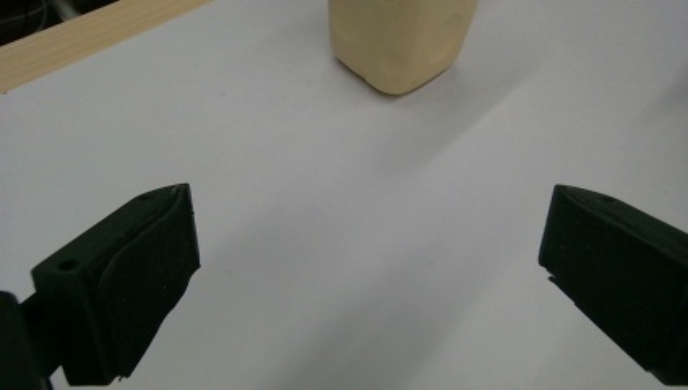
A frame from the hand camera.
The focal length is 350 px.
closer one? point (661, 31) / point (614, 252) point (614, 252)
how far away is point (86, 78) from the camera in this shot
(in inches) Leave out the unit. 10.6
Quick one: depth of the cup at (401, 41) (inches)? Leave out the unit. 8.4
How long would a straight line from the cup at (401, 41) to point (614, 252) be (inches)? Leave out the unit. 7.0
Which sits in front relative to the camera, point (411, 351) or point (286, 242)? point (411, 351)
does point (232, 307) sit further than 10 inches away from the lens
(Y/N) N
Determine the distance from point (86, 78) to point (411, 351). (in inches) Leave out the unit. 11.8
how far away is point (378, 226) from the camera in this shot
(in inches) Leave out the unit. 8.2
